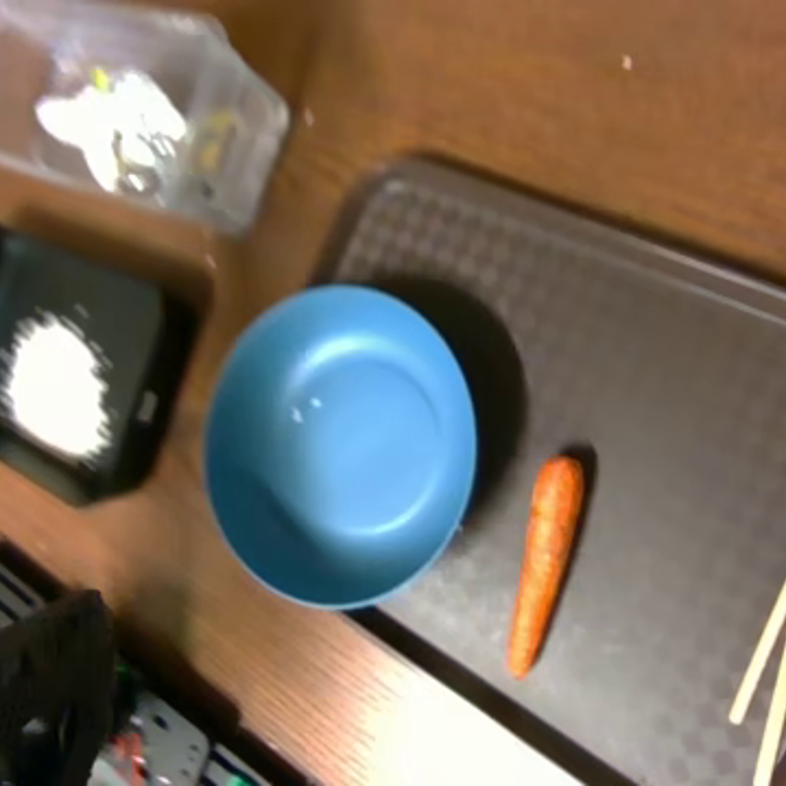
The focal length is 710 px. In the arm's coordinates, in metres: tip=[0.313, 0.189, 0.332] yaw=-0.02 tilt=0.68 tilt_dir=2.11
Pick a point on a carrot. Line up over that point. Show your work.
Carrot: pixel (560, 483)
Spot straight below the gripper: (677, 528)
Gap right in the picture: about -0.062 m
Gap up in the picture: about 0.025 m
Picture right, in the arm's axes = (cos(yaw), sin(yaw)) = (cos(-0.02), sin(-0.02)) = (1.000, -0.020)
Picture up, in the arm's axes = (-sin(yaw), cos(yaw)) = (0.020, 1.000)
Move = gap right * picture right + gap up * picture up = -0.062 * (1.000, -0.020) + 0.025 * (0.020, 1.000) = (-0.061, 0.026) m
Target = tip + move = (0.313, 0.189) + (-0.061, 0.026) = (0.252, 0.215) m
Distance to move = sqrt((-0.061)^2 + 0.026^2) = 0.066 m
Lined up before the move (within 0.02 m)? 0.066 >= 0.02, so no
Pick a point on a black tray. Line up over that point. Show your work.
Black tray: pixel (647, 359)
Spot straight below the gripper: (677, 528)
Gap right in the picture: about -0.014 m
Gap up in the picture: about 0.098 m
Picture right, in the arm's axes = (cos(yaw), sin(yaw)) = (cos(-0.02), sin(-0.02)) = (1.000, -0.020)
Picture up, in the arm's axes = (-sin(yaw), cos(yaw)) = (0.020, 1.000)
Move = gap right * picture right + gap up * picture up = -0.014 * (1.000, -0.020) + 0.098 * (0.020, 1.000) = (-0.012, 0.098) m
Target = tip + move = (0.313, 0.189) + (-0.012, 0.098) = (0.301, 0.287) m
Distance to move = sqrt((-0.012)^2 + 0.098^2) = 0.099 m
Lined up before the move (within 0.02 m)? 0.099 >= 0.02, so no
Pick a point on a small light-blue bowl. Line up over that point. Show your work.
Small light-blue bowl: pixel (341, 422)
Spot straight below the gripper: (677, 528)
Gap right in the picture: about -0.222 m
Gap up in the picture: about 0.068 m
Picture right, in the arm's axes = (cos(yaw), sin(yaw)) = (cos(-0.02), sin(-0.02)) = (1.000, -0.020)
Picture up, in the arm's axes = (-sin(yaw), cos(yaw)) = (0.020, 1.000)
Move = gap right * picture right + gap up * picture up = -0.222 * (1.000, -0.020) + 0.068 * (0.020, 1.000) = (-0.221, 0.072) m
Target = tip + move = (0.313, 0.189) + (-0.221, 0.072) = (0.092, 0.261) m
Distance to move = sqrt((-0.221)^2 + 0.072^2) = 0.232 m
Lined up before the move (within 0.02 m)? 0.232 >= 0.02, so no
